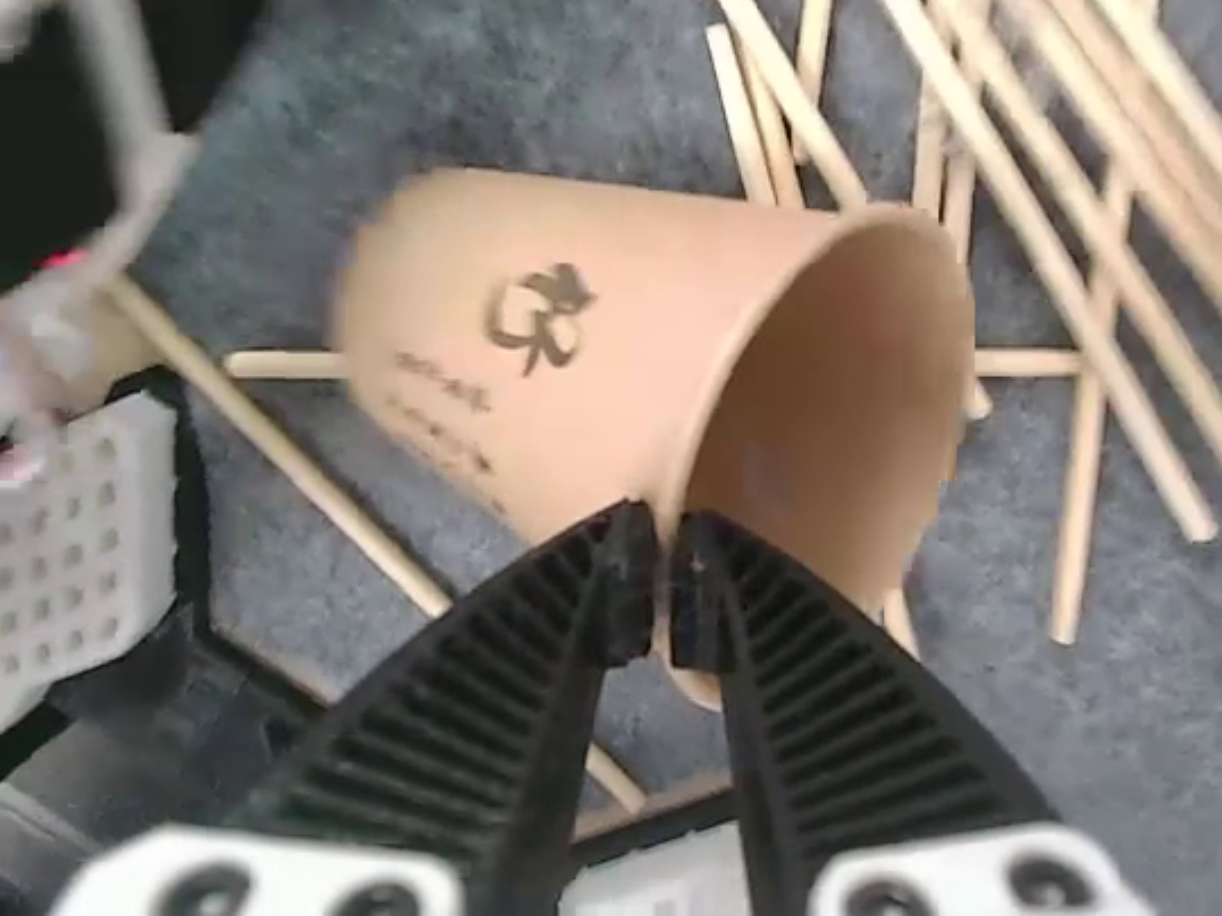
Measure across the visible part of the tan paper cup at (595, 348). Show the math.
Real size: about 13.4 cm
Opposite edges: (338, 295), (960, 424)
Apparent size = sqrt((960 - 338)^2 + (424 - 295)^2) = 635 px
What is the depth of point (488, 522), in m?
0.247
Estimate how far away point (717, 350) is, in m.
0.131
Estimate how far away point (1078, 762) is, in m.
0.254
